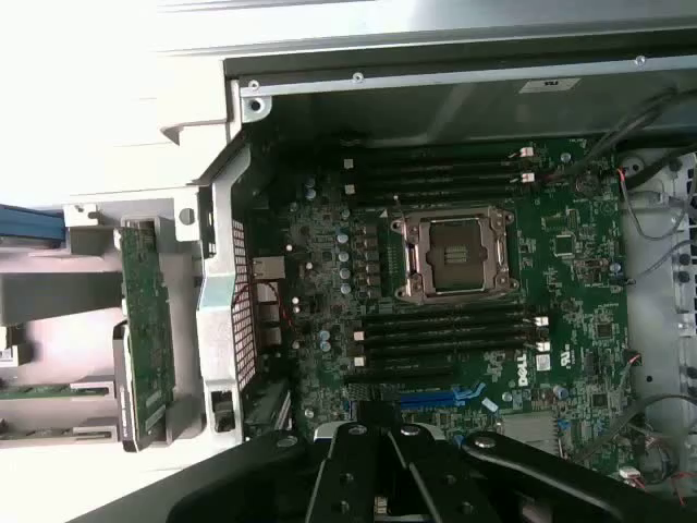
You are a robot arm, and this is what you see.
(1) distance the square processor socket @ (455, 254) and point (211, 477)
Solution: 29.7 centimetres
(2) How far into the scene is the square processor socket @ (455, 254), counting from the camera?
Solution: 35.3 centimetres
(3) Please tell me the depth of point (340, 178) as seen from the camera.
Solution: 35.2 centimetres
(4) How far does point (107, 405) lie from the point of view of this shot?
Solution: 35.8 centimetres
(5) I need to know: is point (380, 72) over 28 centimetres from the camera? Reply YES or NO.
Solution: NO
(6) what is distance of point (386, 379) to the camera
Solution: 35.3 centimetres
